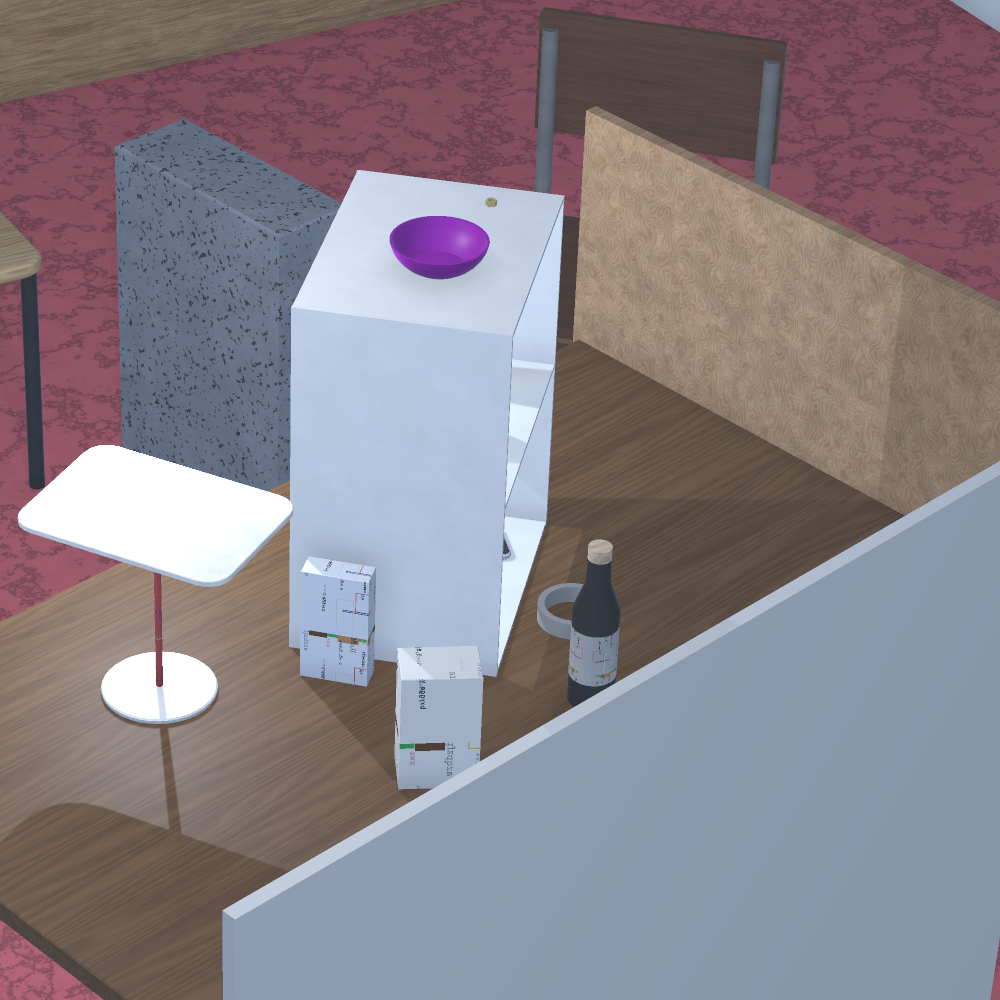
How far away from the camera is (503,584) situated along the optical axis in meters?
4.618

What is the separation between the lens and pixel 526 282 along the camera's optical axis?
428.8 cm

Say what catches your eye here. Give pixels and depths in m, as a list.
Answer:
- bowl [439,246]: 4.337 m
- bottle [594,629]: 4.333 m

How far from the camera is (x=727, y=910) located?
4414 millimetres

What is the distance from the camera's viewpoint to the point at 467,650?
422.1 centimetres

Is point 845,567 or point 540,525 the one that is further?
point 540,525

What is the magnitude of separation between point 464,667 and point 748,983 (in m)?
0.655

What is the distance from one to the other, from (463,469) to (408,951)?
2.151ft

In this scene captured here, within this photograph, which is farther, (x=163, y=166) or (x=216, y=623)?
(x=163, y=166)

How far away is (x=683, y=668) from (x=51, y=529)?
0.779 m

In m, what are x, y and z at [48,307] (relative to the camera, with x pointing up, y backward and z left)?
(0.367, -6.698, 0.861)

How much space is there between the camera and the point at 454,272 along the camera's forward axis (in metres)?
4.253

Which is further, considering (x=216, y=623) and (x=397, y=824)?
(x=216, y=623)

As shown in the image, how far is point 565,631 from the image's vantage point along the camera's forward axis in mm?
4525

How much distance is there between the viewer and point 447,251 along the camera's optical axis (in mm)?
4334

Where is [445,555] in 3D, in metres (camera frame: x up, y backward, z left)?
(-0.069, -4.370, 0.068)

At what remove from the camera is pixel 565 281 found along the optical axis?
593.4 cm

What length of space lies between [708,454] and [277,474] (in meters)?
1.107
